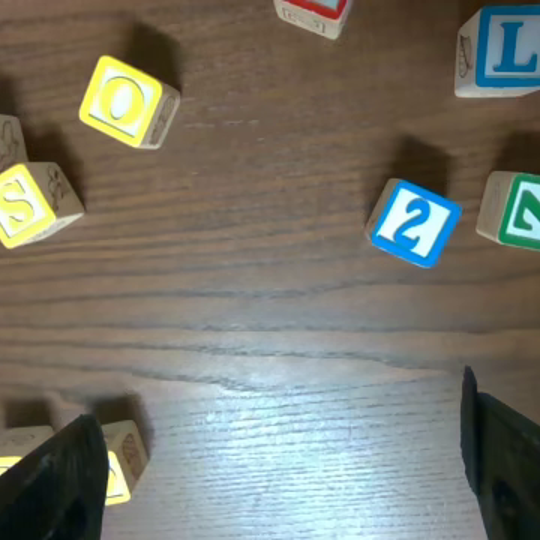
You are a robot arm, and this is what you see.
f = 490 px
Q1. If the blue-lettered cube @ (414, 218) slid into the yellow cube @ (131, 104), which way would the yellow cube @ (131, 104) get knocked from the camera's view, left or right?
A. right
B. left
A1. B

Q2. After a vertical cut through the gripper's center, which piece, right or left, should I keep to get rid of the blue-lettered cube @ (414, 218)?
A. right
B. left
A2. B

Q3. The yellow cube @ (131, 104) lands on which side, left or right, if the image is flipped side-to-side?
A. right
B. left
A3. A

